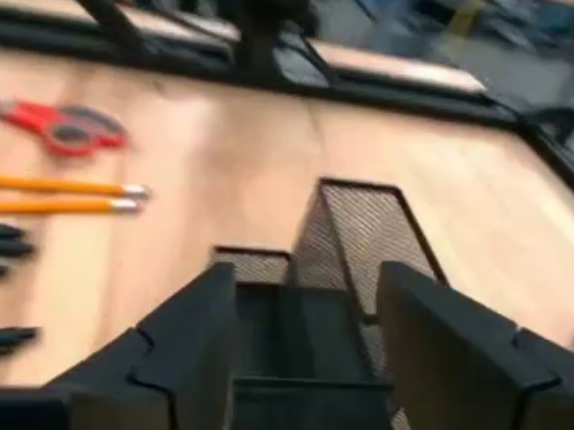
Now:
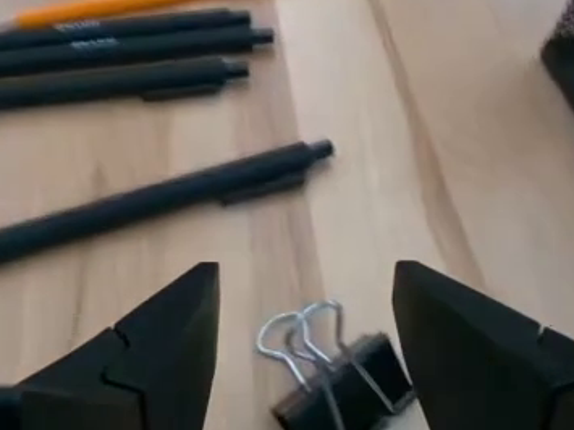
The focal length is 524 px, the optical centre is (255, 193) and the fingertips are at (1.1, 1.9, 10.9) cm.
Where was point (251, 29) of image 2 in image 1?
[20, 243]
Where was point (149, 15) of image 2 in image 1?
out of view
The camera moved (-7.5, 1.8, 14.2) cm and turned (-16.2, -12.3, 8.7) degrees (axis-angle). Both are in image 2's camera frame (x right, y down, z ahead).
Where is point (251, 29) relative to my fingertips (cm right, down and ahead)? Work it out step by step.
In image 1: (20, 243)
Lens distortion: small
Corrected for the turn = (20, 243) rotated by (16.2, 12.3, -8.7) degrees = (143, 120)
Shift in x = 143 - 251 = -108 px
Pixels from centre = 143 - 255 = -112 px
Depth = (focal length · move right - pixels from centre · move ahead) / shift = (524 · (-7.5) - (-112) · 14.2) / (-108) = (-3930 - (-1590.4)) / (-108) = -2339.6 / (-108) = 21.7 cm
Right of the camera = (x - centre x) · depth / focal length = (251 - 255) · 21.7 / 524 = -0.2 cm
Down from the camera = (y - centre y) · depth / focal length = (29 - 193) · 21.7 / 524 = -6.8 cm
From the fingertips = (right, down, depth) - fingertips = (-0.2, -6.8, 21.7) - (1.1, 1.9, 10.9) = (-1.3, -8.7, 10.8) cm
Between the fingers? no
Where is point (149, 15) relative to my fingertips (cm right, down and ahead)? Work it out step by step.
In image 1: out of view, so can't triangulate
Depth by eye ≈ 22.1 cm
Right of the camera = (x - centre x) · depth / focal length = (149 - 255) · 22.1 / 524 = -4.5 cm
Down from the camera = (y - centre y) · depth / focal length = (15 - 193) · 22.1 / 524 = -7.5 cm
From the fingertips = (right, down, depth) - fingertips = (-4.5, -7.5, 22.1) - (1.1, 1.9, 10.9) = (-5.6, -9.4, 11.2) cm
Between the fingers? no
